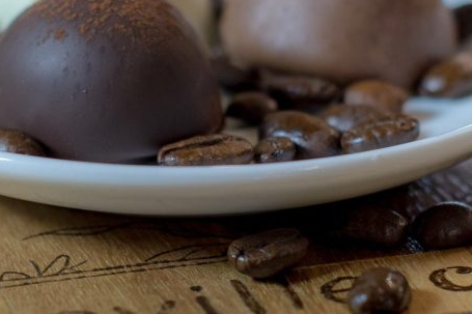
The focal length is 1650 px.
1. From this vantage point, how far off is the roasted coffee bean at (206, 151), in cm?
About 19.4 centimeters from the camera.
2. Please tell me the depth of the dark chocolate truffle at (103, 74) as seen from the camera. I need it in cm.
The dark chocolate truffle at (103, 74) sits about 20.0 centimeters away.
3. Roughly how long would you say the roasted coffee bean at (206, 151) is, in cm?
Somewhere around 1.1 centimeters.
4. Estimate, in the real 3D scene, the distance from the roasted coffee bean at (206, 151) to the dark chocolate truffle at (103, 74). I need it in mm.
17 millimeters
